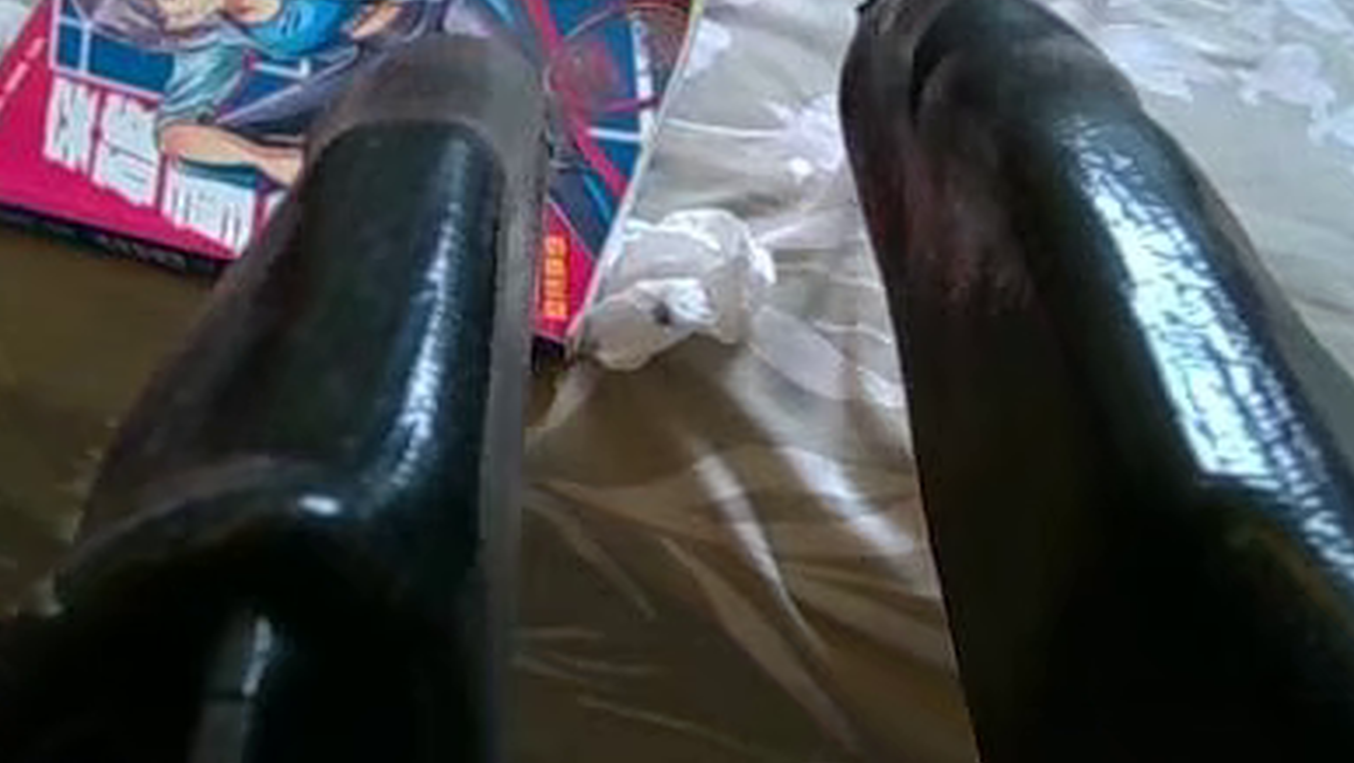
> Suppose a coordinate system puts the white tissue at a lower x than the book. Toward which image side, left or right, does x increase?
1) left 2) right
1
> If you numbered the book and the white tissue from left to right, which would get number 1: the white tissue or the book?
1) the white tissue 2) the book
2
